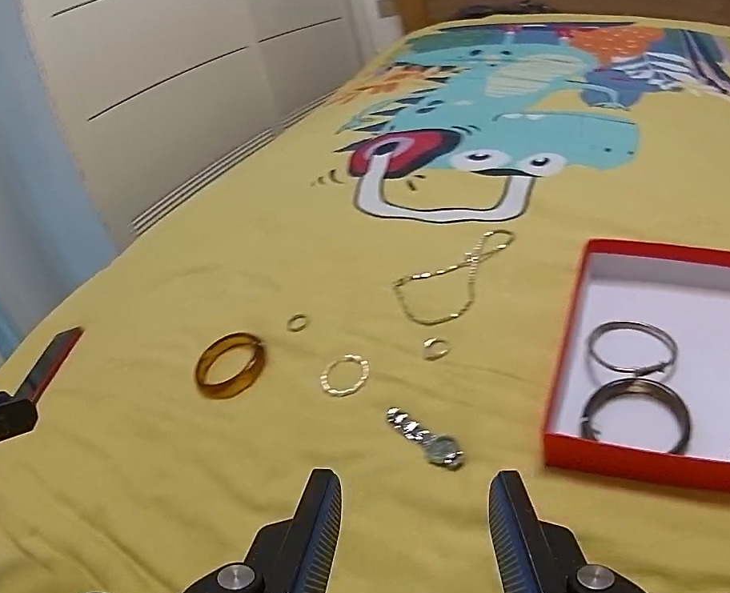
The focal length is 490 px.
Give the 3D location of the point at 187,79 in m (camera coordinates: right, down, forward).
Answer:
(-0.516, -0.631, 1.259)

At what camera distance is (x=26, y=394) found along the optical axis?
55.8 centimetres

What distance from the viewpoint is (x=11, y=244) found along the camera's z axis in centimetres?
131.7

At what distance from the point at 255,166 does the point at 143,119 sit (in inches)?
18.23

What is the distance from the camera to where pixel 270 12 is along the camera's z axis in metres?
1.511

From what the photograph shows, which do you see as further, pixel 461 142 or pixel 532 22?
pixel 532 22

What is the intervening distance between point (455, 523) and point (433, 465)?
0.048m

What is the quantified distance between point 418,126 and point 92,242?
88.7 cm

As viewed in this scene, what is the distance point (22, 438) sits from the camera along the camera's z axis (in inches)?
18.75

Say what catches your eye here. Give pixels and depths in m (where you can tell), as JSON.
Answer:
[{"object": "amber bangle", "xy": [231, 365]}, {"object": "wristwatch", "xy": [429, 438], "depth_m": 0.329}, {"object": "red box", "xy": [567, 362], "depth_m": 0.326}, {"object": "thin gold bracelet", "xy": [345, 375]}, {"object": "gold chain", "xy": [451, 287]}]

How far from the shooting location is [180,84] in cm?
124.2

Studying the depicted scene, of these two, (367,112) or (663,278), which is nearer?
(663,278)

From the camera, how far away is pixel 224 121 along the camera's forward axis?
4.654 ft

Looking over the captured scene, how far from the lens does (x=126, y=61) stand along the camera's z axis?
1070 mm

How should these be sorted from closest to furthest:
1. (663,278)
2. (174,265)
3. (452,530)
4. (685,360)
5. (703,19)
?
1. (452,530)
2. (685,360)
3. (663,278)
4. (174,265)
5. (703,19)

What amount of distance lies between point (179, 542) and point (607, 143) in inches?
28.58

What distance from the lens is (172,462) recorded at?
1.250ft

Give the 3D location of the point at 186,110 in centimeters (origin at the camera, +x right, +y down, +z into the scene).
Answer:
(-51.5, -54.0, 127.5)
